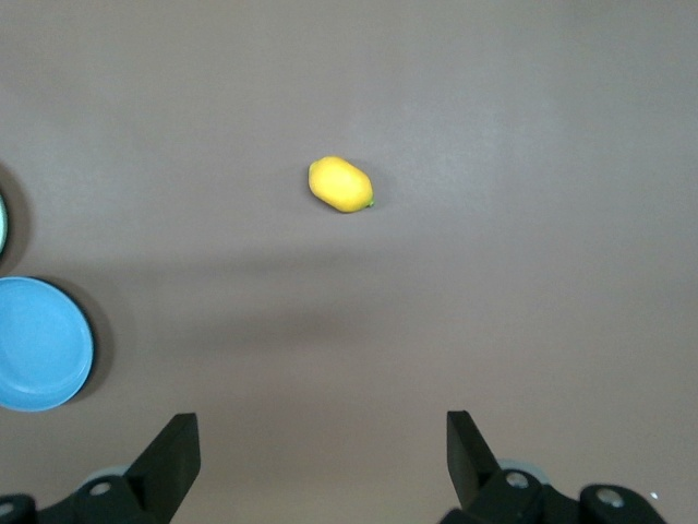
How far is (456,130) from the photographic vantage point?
557mm

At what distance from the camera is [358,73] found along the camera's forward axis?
1.811 ft

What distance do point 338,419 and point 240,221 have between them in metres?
0.321

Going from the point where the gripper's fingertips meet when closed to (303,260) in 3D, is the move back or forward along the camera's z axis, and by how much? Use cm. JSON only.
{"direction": "forward", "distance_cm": 42.7}

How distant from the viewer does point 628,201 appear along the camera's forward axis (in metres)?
0.561

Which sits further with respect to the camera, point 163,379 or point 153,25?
point 163,379

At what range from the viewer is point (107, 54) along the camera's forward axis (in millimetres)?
562

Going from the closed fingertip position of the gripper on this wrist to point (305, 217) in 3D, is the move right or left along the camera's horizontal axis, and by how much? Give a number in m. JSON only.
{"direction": "left", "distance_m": 0.052}

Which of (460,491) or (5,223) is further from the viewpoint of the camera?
(5,223)

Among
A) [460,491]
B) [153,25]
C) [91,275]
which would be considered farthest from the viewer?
[91,275]

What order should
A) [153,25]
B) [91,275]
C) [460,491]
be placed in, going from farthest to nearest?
[91,275], [153,25], [460,491]

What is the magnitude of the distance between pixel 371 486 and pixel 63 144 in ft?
2.177

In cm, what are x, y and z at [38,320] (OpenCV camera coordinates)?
(-45.6, 8.3, 60.9)

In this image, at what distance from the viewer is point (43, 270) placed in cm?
60.8

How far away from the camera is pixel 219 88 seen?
22.13 inches

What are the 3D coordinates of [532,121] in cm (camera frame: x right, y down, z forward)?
(23.8, -18.7, 55.2)

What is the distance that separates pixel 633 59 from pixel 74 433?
951 mm

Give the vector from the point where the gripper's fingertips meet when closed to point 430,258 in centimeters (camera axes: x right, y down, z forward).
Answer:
(11.9, -6.7, 41.9)

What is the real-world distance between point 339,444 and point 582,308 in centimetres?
40.1

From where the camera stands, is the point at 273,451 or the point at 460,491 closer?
the point at 460,491

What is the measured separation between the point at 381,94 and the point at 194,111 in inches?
9.93

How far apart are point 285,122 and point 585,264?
1.481ft

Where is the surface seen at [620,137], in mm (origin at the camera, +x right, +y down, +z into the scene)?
(353, -167, 550)

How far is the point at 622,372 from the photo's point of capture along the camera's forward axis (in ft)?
1.949

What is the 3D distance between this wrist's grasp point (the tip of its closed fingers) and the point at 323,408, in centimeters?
48.3

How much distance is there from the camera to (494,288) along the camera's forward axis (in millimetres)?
585

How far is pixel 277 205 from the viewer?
1.908 feet
